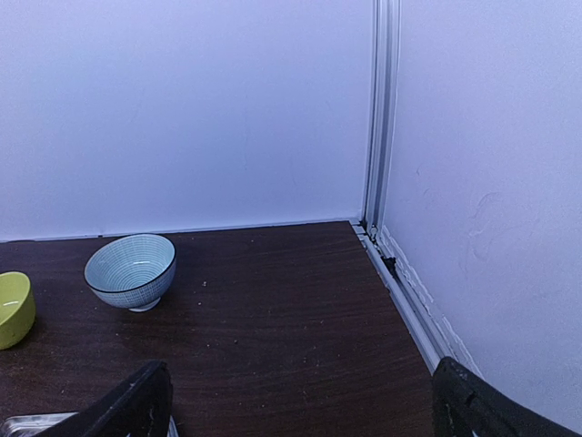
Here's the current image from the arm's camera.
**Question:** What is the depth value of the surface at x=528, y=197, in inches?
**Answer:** Approximately 7.9 inches

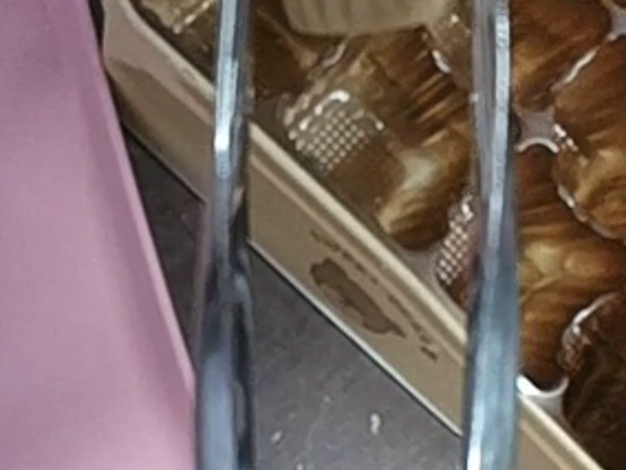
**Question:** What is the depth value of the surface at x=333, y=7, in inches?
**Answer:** Approximately 4.0 inches

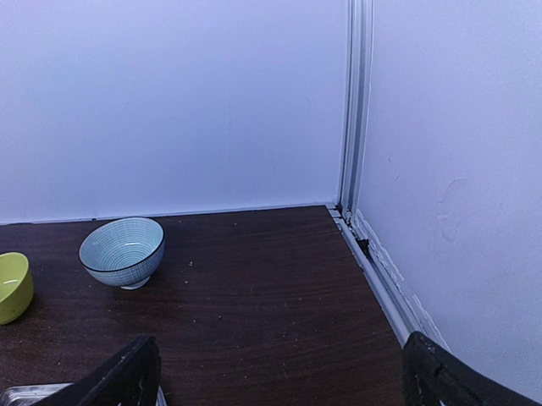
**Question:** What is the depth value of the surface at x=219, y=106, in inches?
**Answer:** Approximately 16.9 inches

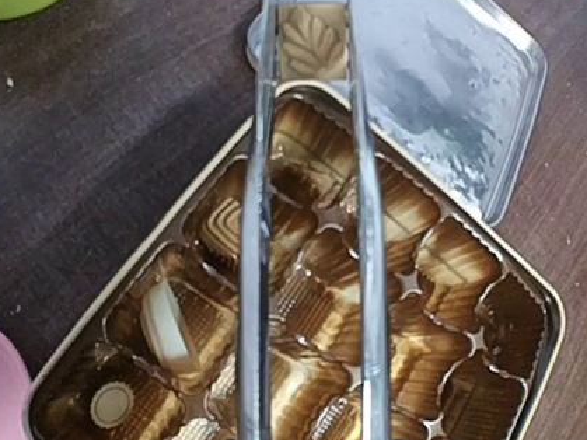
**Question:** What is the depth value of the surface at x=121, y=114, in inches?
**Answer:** Approximately 8.7 inches

